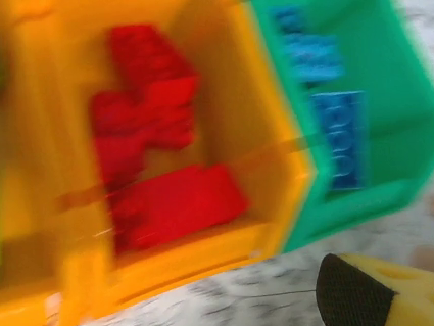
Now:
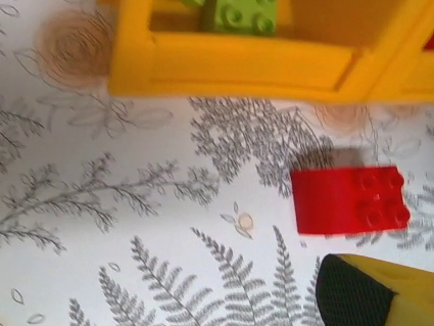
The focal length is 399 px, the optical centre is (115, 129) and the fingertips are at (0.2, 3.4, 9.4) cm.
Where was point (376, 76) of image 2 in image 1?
[82, 306]
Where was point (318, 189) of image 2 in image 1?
out of view
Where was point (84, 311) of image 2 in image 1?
out of view
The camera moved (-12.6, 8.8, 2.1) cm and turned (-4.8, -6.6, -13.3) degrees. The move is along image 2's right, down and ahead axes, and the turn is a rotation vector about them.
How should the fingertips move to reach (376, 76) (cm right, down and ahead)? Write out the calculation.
In image 1: (82, 306)
Lens distortion: small
Without the rotation = (82, 306) rotated by (4.8, 6.6, 13.3) degrees = (94, 260)
Parallax in x = 94 − 376 = -282 px
Pixels from centre = 94 − 115 = -21 px
Depth = (focal length × move right − pixels from centre × move ahead) ÷ parallax = (399 × (-12.6) − (-21) × 2.1) ÷ (-282) = (-5027.4 − (-44.1)) ÷ (-282) = -4983.3 ÷ (-282) = 17.7 cm
Right of the camera = (x − centre x) × depth ÷ focal length = (376 − 115) × 17.7 ÷ 399 = 11.6 cm
Down from the camera = (y − centre y) × depth ÷ focal length = (76 − 129) × 17.7 ÷ 399 = -2.4 cm
From the fingertips = (right, down, depth) − fingertips = (11.6, -2.4, 17.7) − (0.2, 3.4, 9.4) = (11.4, -5.8, 8.3) cm
If I closed now, would that point be between the fingertips? no
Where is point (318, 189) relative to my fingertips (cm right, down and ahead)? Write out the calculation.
In image 1: out of view, so can't triangulate
Depth by eye ≈ 19.1 cm
Right of the camera = (x − centre x) × depth ÷ focal length = (318 − 115) × 19.1 ÷ 399 = 9.7 cm
Down from the camera = (y − centre y) × depth ÷ focal length = (189 − 129) × 19.1 ÷ 399 = 2.9 cm
From the fingertips = (right, down, depth) − fingertips = (9.7, 2.9, 19.1) − (0.2, 3.4, 9.4) = (9.5, -0.5, 9.7) cm
If I closed now, would that point be between the fingertips? no
